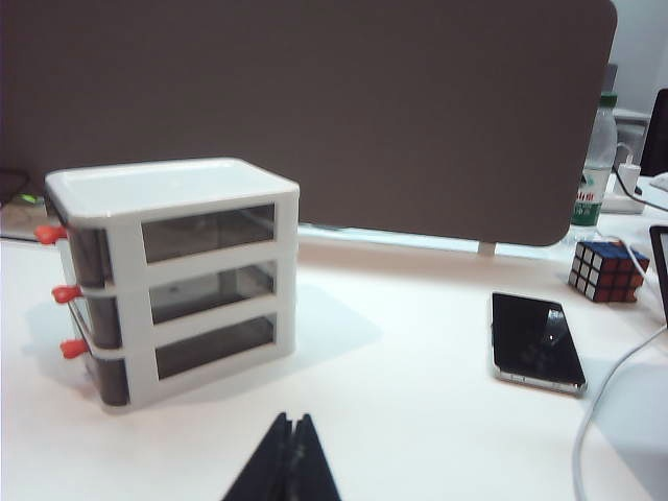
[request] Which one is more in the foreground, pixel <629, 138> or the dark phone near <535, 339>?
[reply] the dark phone near <535, 339>
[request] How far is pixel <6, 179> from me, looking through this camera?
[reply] 76.5 centimeters
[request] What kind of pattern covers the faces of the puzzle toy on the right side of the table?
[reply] Its faces are covered in a grid of small coloured squares.
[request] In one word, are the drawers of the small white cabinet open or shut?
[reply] Shut
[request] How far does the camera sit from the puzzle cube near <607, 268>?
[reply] 54.0 centimeters
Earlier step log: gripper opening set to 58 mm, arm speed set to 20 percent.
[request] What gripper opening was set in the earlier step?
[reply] The gripper opening was set to 58 mm.
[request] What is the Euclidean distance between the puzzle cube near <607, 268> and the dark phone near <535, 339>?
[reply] 15.9 centimeters
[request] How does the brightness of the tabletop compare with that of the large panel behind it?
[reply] The tabletop is brightly lit and looks almost white, while the panel is much darker.
